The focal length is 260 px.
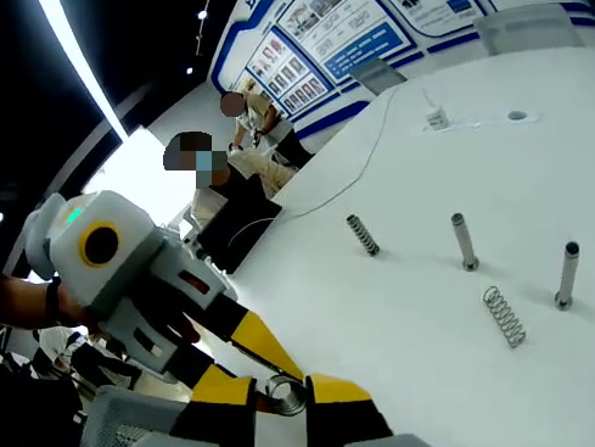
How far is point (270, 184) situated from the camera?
1.090 meters

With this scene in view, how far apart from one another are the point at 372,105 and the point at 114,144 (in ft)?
14.336

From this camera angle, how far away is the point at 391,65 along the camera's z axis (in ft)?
6.432

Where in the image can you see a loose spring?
(506, 318)

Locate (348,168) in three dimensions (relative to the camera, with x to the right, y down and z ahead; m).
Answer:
(0.120, -0.130, 0.588)

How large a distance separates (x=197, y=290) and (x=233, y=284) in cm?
40.9

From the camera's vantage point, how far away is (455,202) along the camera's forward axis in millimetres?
271

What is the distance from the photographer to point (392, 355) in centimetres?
18.7

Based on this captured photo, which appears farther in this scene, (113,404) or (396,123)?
(396,123)

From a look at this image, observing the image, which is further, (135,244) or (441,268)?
(441,268)

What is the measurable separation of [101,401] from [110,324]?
0.147 m

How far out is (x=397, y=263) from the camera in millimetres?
268

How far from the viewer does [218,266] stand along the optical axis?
0.584 m

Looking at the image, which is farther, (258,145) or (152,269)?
(258,145)

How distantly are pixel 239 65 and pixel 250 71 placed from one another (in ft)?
0.818

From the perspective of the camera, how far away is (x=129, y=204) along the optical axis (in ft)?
0.426

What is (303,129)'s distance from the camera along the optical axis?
3.753 metres

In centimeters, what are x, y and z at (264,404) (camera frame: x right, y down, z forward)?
(-1.6, 9.5, 10.9)
